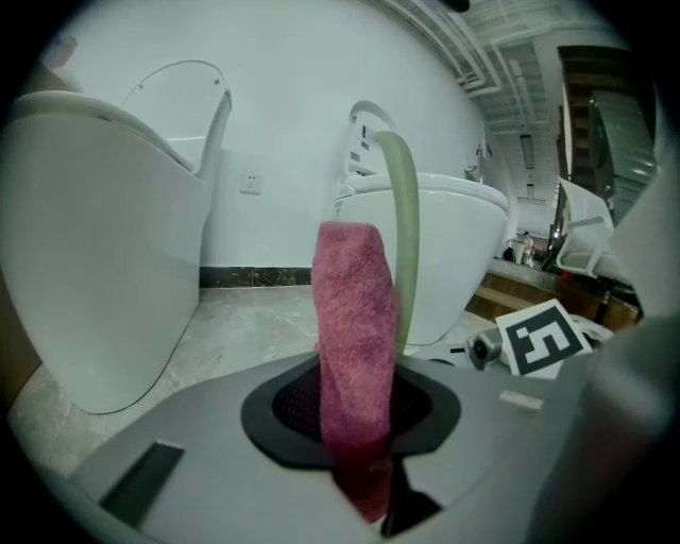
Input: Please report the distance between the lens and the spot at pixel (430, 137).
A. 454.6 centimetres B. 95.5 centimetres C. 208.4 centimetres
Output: B.
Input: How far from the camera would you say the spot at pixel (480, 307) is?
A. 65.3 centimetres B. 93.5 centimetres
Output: A.
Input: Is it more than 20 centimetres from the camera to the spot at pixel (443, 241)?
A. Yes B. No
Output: A.
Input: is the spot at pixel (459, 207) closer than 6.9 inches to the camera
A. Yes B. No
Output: B.
